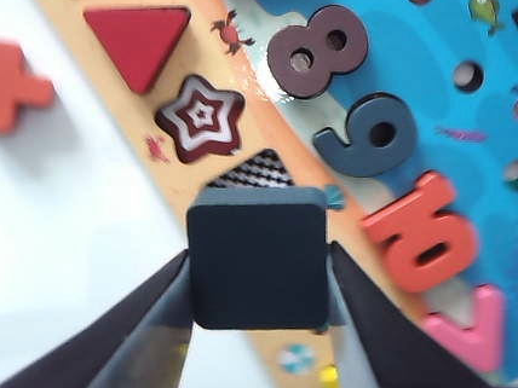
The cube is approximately 28 millimeters in width.
